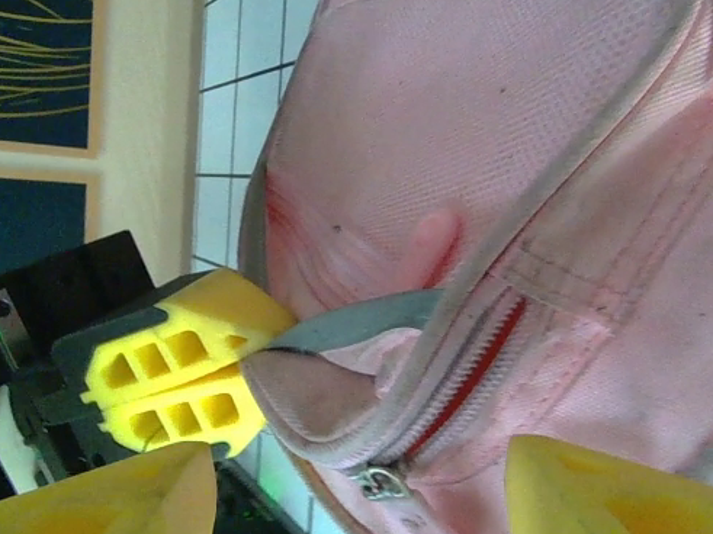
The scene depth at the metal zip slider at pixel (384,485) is 0.13 metres.
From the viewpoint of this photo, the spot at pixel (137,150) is 0.73 metres away.
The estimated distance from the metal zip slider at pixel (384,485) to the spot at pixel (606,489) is 0.07 metres.
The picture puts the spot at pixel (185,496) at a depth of 0.08 metres.
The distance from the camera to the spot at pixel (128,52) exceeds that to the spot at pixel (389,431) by 0.58 metres.
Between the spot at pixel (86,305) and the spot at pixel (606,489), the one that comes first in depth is the spot at pixel (606,489).
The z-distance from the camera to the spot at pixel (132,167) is 0.73 metres.
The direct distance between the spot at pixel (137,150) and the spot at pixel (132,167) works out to 0.02 metres.
